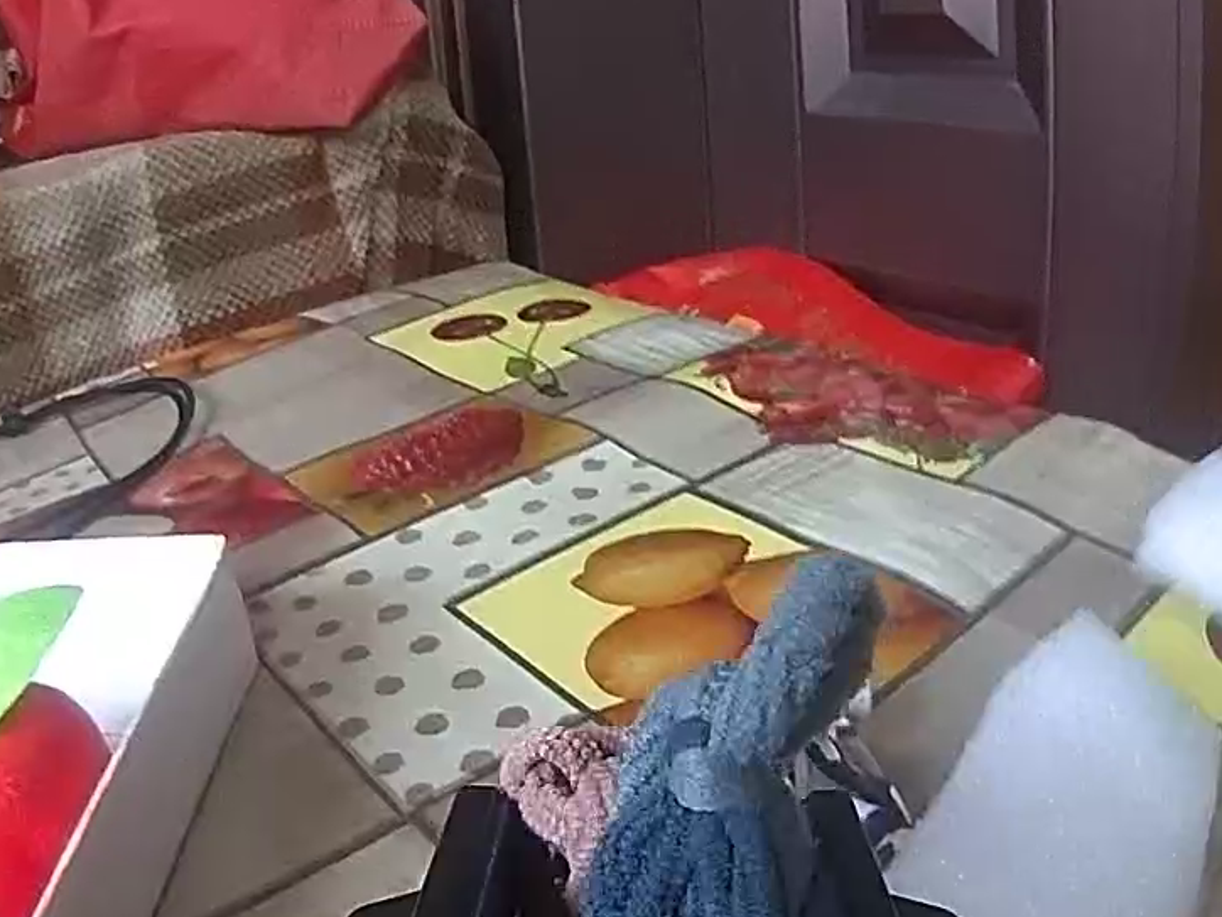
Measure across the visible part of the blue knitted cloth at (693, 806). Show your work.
True span ≈ 1.8 cm
Edges: (619, 790), (805, 830)
Span in pixels = sqrt((805 - 619)^2 + (830 - 790)^2) = 190 px
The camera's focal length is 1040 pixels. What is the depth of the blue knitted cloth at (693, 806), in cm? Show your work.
Distance = focal length * true span / span in pixels = 1040 * 1.8 / 190 = 9.9 cm
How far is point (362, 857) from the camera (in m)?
0.22
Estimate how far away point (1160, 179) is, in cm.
51.8
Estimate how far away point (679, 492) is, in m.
0.36
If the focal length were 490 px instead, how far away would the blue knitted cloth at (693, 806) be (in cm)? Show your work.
Distance = focal length * true span / span in pixels = 490 * 1.8 / 190 = 4.6 cm
